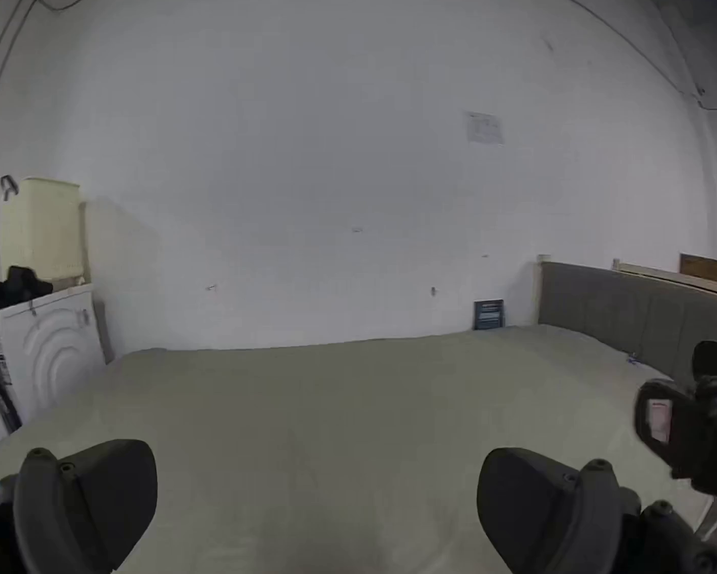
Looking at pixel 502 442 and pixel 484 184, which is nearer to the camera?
pixel 502 442

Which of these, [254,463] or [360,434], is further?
[360,434]

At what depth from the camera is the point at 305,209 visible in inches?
45.50

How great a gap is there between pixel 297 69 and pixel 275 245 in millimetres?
838

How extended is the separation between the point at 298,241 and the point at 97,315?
3.647ft

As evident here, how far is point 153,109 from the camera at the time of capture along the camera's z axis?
97.5 cm

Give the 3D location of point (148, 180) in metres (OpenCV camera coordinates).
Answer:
(-0.929, -0.516, 1.022)

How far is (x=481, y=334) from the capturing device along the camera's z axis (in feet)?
3.94

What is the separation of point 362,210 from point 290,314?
0.54 meters

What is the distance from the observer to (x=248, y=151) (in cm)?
108.8

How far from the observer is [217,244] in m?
1.11

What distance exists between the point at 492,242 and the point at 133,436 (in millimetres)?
1533

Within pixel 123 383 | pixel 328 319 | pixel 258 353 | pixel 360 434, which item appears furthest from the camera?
pixel 328 319

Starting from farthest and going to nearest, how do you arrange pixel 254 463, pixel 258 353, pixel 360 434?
pixel 258 353 > pixel 360 434 > pixel 254 463

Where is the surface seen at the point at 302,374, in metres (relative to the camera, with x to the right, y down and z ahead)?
(-0.174, 0.274, 0.863)

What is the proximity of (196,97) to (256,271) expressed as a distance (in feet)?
2.92

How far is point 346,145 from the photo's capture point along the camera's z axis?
1147 mm

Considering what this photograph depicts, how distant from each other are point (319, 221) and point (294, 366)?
59.8cm

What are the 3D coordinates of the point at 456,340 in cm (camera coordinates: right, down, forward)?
(40.7, 21.4, 113.6)

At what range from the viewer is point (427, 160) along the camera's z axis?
120.6 centimetres

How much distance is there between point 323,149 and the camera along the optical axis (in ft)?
3.73

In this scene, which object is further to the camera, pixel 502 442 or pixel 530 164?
pixel 530 164

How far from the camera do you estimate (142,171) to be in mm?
1010
